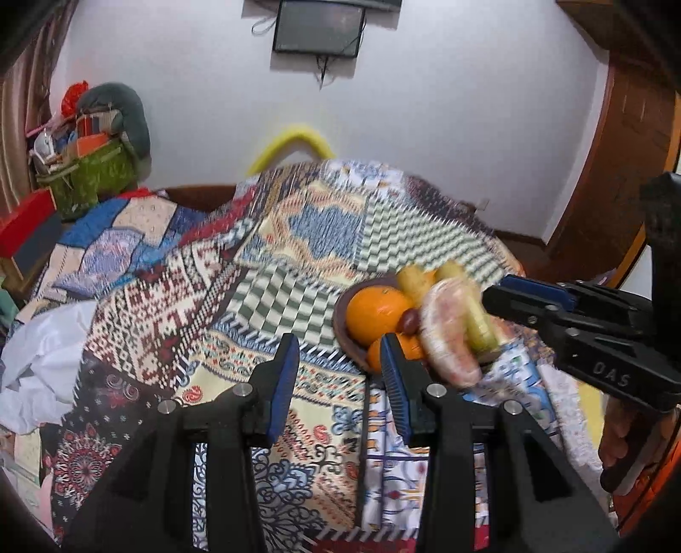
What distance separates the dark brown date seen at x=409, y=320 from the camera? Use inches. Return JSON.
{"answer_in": 8.8}

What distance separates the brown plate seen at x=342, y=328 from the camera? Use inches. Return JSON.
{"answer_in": 10.3}

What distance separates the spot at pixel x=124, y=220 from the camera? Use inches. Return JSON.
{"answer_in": 23.4}

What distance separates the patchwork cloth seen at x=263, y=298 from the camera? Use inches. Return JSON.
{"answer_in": 10.4}

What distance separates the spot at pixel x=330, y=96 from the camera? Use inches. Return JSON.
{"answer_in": 42.7}

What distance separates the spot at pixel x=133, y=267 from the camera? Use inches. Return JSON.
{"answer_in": 20.5}

